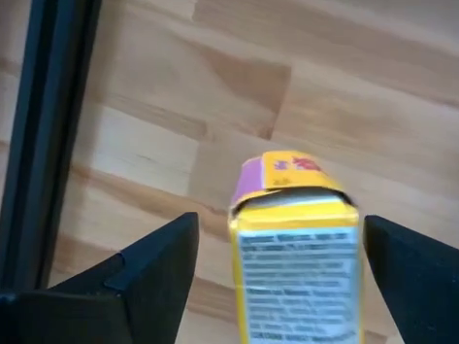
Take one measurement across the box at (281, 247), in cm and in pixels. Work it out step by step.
True size: about 3.6 cm
Opposite edges: (233, 248), (360, 246)
Apparent size = sqrt((360 - 233)^2 + (248 - 246)^2) = 127 px
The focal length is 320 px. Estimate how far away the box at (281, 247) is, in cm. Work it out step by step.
Depth = focal length * true size / apparent size = 320 * 3.6 / 127 = 9.1 cm
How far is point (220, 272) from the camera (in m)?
0.165
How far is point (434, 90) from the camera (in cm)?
14.9
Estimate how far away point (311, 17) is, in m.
0.144
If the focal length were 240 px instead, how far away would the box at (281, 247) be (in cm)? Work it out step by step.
Depth = focal length * true size / apparent size = 240 * 3.6 / 127 = 6.8 cm
